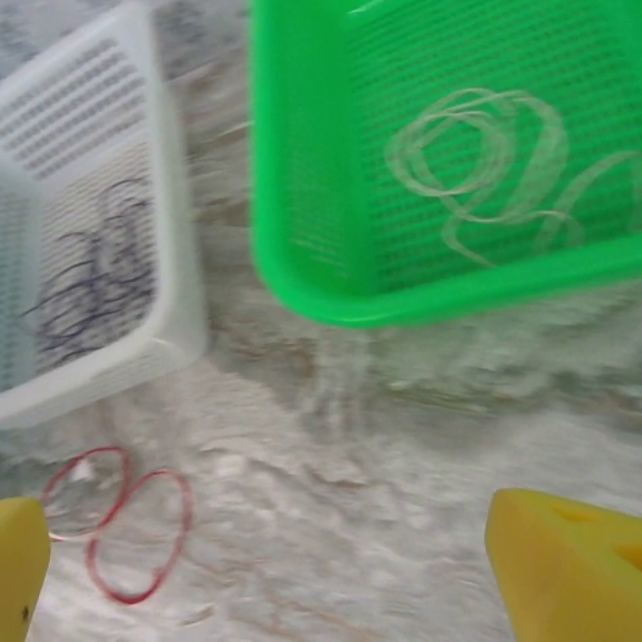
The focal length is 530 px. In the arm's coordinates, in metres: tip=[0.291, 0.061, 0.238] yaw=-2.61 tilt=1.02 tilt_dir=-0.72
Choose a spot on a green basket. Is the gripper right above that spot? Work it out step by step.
Green basket: pixel (354, 250)
Going straight down, the gripper lands at: (465, 572)
Gap right in the picture ≈ -0.031 m
Gap up in the picture ≈ 0.198 m
Picture right, in the arm's axes = (cos(yaw), sin(yaw)) = (cos(-2.61), sin(-2.61)) = (-0.862, -0.507)
Picture up, in the arm's axes = (-sin(yaw), cos(yaw)) = (0.507, -0.862)
Move = gap right · picture right + gap up · picture up = -0.031 · (-0.862, -0.507) + 0.198 · (0.507, -0.862) = (0.127, -0.155) m
Goal = tip + move = (0.291, 0.061) + (0.127, -0.155) = (0.418, -0.094) m
Length of the move = √(0.127² + (-0.155)²) = 0.200 m
Lined up (within 0.02 m)? 0.200 ≥ 0.02, so no
